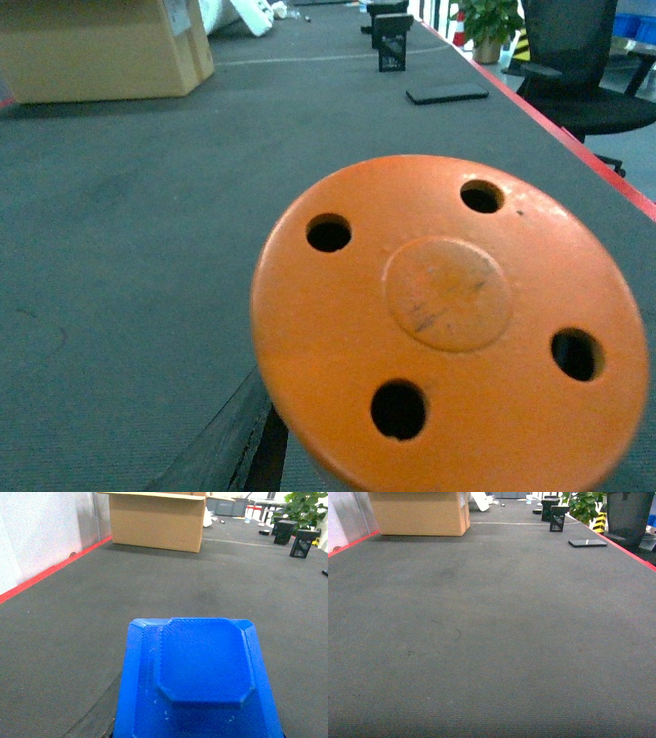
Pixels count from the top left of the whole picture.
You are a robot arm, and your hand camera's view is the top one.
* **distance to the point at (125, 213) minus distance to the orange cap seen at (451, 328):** 0.507 meters.
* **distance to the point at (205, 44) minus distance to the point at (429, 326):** 1.073 meters.
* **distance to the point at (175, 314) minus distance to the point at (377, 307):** 0.330 meters.
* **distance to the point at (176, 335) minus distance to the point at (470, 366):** 0.313 meters.
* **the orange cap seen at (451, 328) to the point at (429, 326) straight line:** 0.004 meters.
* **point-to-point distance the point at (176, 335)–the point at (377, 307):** 0.351 meters.
